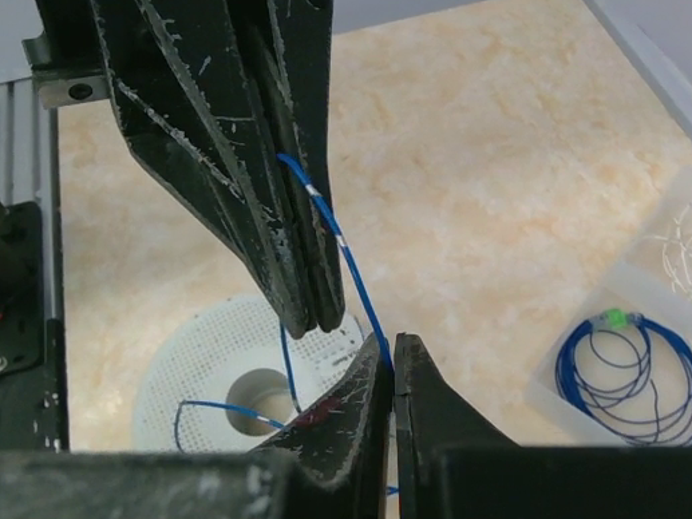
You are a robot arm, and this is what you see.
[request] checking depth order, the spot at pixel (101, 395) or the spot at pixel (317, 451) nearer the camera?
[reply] The spot at pixel (317, 451)
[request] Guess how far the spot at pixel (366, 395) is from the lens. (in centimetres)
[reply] 10 centimeters
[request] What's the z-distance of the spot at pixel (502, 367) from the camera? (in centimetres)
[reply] 52 centimeters
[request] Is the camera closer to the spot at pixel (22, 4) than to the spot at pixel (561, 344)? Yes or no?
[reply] No
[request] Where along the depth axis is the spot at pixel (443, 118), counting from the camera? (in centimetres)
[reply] 68 centimeters
